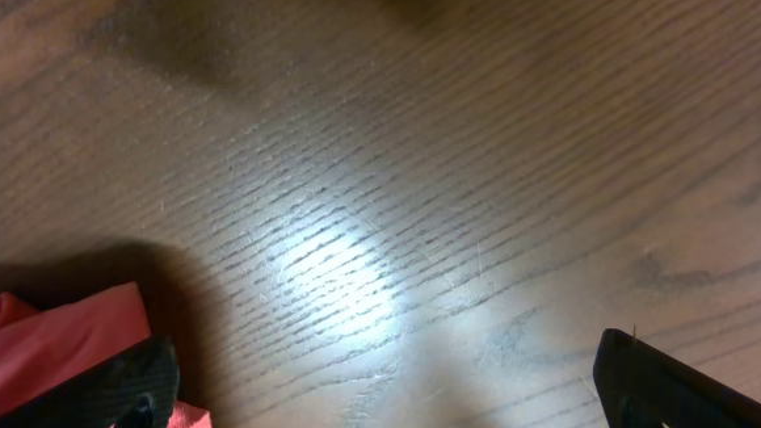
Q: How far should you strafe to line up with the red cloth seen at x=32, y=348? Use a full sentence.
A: The TCP must translate sideways to align with the red cloth seen at x=32, y=348, by 12.4 cm to the left.
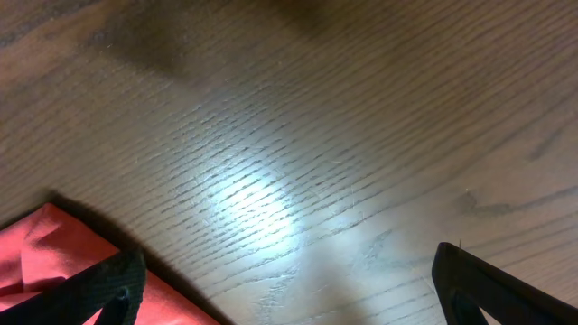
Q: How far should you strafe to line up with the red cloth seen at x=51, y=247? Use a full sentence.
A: The TCP must translate sideways to align with the red cloth seen at x=51, y=247, by 12.7 cm to the left.
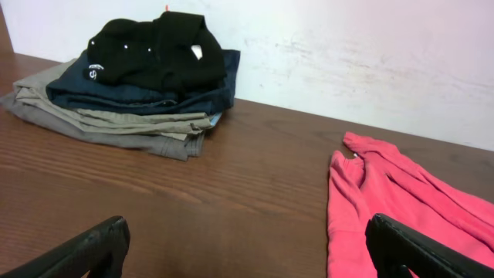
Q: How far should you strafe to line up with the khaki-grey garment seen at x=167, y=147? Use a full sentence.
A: The TCP must translate sideways to align with the khaki-grey garment seen at x=167, y=147, by 12.0 cm to the left.
